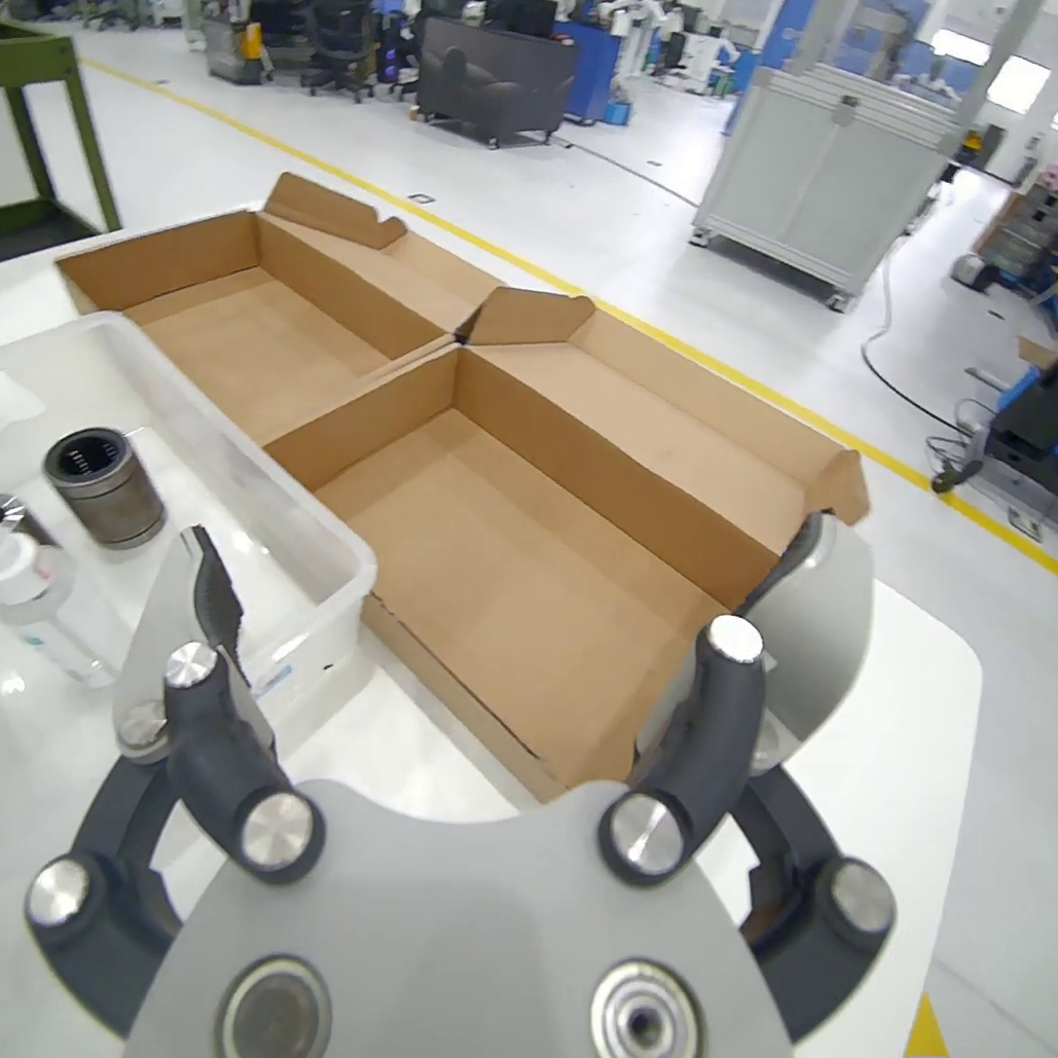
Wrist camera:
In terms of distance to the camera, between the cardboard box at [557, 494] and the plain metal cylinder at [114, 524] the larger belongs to the cardboard box.
